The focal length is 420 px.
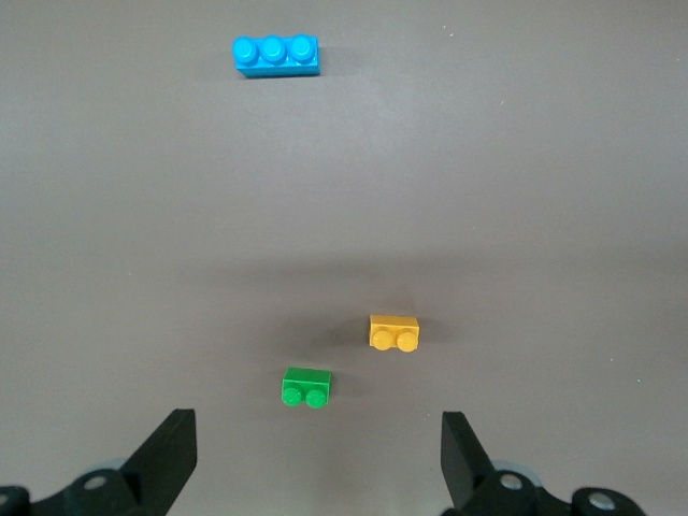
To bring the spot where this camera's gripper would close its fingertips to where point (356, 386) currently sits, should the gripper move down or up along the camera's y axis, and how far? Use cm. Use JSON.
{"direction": "down", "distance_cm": 11.3}

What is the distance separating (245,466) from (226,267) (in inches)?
12.04

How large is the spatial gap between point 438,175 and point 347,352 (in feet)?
0.87

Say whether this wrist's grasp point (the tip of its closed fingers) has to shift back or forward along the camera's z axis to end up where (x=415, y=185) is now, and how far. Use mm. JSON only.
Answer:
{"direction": "forward", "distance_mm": 367}

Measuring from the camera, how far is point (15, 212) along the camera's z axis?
21.26 inches

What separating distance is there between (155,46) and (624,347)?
0.73 meters

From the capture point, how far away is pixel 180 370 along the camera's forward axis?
0.59 m

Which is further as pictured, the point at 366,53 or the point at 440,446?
the point at 440,446

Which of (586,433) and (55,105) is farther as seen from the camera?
(586,433)

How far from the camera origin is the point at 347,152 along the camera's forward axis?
523 millimetres

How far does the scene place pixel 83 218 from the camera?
542 mm

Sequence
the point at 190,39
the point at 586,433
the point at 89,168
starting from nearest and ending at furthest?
the point at 190,39
the point at 89,168
the point at 586,433

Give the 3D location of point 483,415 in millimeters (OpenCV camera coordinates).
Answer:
(196, 221, 599)

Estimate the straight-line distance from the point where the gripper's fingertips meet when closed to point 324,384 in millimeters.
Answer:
402

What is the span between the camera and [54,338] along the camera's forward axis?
0.58 metres

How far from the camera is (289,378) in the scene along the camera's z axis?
555 mm

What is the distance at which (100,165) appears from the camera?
0.53 metres

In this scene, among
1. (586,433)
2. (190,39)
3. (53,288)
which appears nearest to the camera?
(190,39)

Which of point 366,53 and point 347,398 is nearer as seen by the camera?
point 366,53

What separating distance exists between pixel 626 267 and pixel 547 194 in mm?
149

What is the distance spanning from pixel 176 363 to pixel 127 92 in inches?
14.23

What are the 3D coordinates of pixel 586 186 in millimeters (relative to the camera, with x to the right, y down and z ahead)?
(306, -98, 530)

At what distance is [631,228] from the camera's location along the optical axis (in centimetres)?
54.0

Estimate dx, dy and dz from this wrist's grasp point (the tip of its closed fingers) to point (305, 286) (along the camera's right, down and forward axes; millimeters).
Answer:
(-45, -30, 396)

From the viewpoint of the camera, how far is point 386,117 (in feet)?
1.69

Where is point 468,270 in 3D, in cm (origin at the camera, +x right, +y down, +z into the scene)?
(16.1, 1.0, 55.4)

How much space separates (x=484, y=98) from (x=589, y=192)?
183 mm
